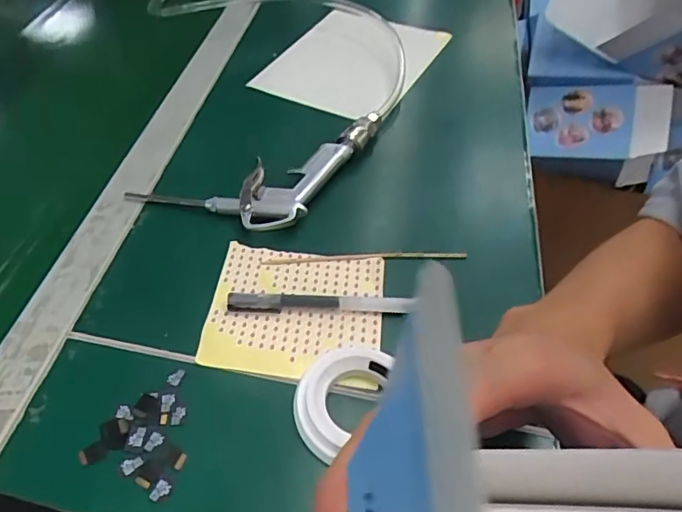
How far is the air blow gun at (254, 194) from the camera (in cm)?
41.9
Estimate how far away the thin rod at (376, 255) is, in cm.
37.9
